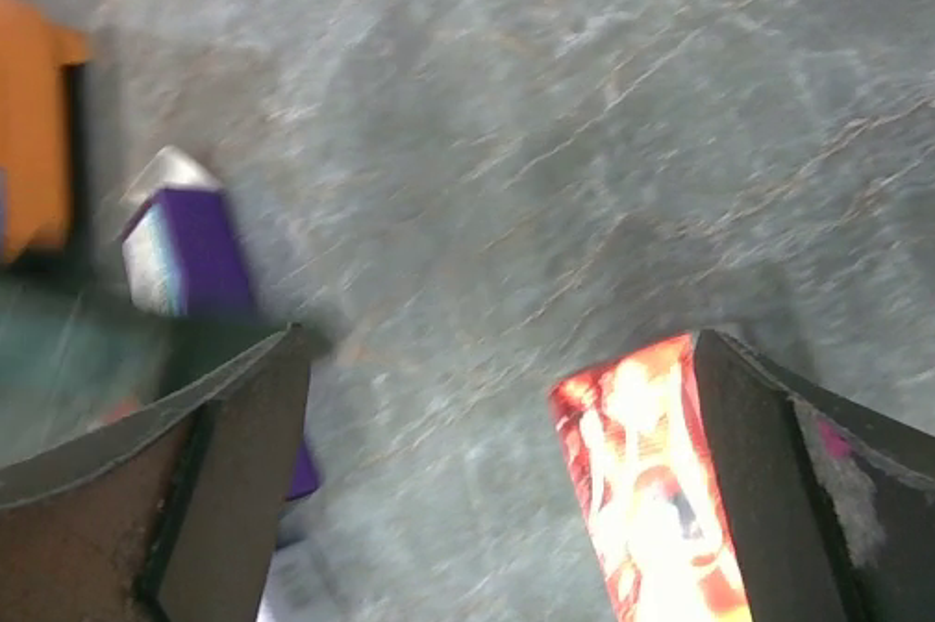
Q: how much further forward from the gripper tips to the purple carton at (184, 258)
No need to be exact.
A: about 7 inches
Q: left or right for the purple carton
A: left
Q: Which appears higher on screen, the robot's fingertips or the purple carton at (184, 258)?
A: the purple carton at (184, 258)
